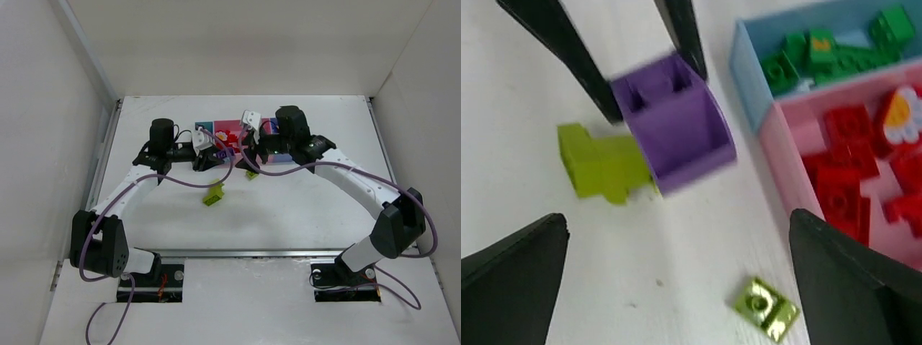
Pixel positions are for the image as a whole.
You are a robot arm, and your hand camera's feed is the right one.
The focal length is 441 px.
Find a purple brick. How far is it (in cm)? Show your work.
Location: (675, 118)
Endpoints: (636, 139), (715, 100)
Size in the image = sqrt((715 - 636)**2 + (139 - 100)**2) = 88 px
True size ~ 3.1 cm
Distance from the camera = focal length * true size / size in the image = 441 * 3.1 / 88 = 15.5 cm
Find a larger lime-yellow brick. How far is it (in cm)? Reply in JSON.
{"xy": [602, 165], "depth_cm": 32.4}
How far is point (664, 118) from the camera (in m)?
0.156
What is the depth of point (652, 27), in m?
0.419
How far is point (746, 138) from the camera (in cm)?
39.1
